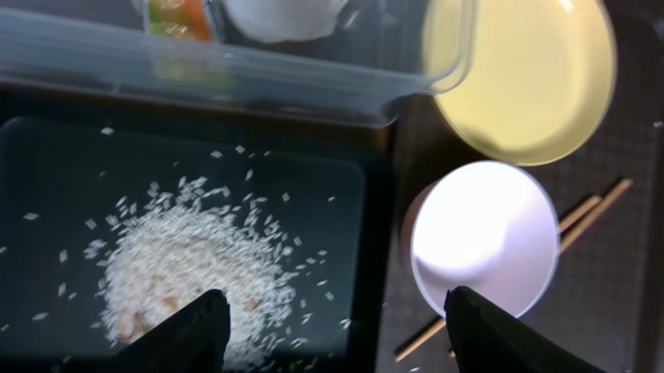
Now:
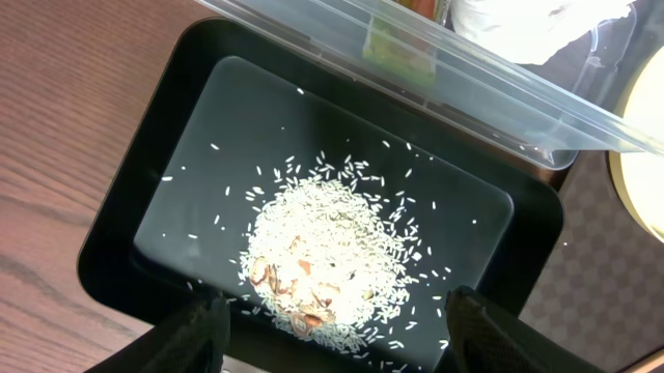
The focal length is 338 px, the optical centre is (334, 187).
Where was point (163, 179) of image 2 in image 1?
out of view
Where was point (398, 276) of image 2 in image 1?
[275, 276]
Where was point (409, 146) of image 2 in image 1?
[240, 149]
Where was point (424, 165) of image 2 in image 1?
[262, 162]
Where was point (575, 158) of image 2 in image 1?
[401, 107]
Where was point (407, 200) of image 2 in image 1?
[257, 201]
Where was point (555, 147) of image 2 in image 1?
[381, 103]
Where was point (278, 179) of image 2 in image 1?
[114, 226]
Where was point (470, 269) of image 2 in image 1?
[345, 244]
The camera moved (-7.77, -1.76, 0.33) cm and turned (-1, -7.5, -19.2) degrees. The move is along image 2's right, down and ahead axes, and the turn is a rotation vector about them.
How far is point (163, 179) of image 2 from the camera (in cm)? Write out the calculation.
Match in image 1: out of view, so can't triangulate
Estimated depth ≈ 23.5 cm
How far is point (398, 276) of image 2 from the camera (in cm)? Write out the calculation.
Match in image 1: (275, 276)
Lens distortion: small
With the camera's turn undone = (275, 276) rotated by (1, 7.5, 19.2) degrees = (295, 252)
Shift in x = 295 − 398 = -103 px
Pixels from centre = 295 − 334 = -39 px
Depth = (focal length × move right − pixels from centre × move ahead) ÷ shift = (338 × (-7.77) − (-39) × 0.33) ÷ (-103) = (-2626.26 − (-12.87)) ÷ (-103) = -2613.39 ÷ (-103) = 25.4 cm
